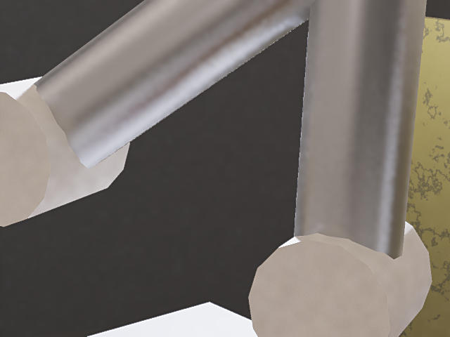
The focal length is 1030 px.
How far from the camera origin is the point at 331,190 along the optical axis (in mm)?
694

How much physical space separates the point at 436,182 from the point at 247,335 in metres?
0.344

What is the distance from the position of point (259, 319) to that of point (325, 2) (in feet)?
0.728

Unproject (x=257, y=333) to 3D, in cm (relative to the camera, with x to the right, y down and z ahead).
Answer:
(2.3, 11.5, 72.0)

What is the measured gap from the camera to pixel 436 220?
126.8cm

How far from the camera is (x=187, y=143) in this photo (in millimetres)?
3375

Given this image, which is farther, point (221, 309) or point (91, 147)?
point (221, 309)

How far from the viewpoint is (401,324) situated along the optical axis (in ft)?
2.339

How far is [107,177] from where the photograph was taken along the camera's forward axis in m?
0.819

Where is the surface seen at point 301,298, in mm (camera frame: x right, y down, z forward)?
(52, 88, 700)

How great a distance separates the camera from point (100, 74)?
728 mm

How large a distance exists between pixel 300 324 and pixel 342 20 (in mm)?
207

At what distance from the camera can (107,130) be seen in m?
0.744

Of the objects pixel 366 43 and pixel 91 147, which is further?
pixel 91 147

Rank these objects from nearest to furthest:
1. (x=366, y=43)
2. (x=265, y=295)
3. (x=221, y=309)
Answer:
1. (x=366, y=43)
2. (x=265, y=295)
3. (x=221, y=309)

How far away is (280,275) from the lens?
0.704 meters

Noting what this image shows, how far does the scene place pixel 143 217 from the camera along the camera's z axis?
3377 mm

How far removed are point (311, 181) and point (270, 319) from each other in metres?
0.100

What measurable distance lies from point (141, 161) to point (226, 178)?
0.307m

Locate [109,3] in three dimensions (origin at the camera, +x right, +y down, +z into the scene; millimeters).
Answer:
(-354, -507, 3165)

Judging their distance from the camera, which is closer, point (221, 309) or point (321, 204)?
point (321, 204)

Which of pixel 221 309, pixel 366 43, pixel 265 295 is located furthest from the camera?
pixel 221 309

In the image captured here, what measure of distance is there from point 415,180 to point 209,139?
7.025ft
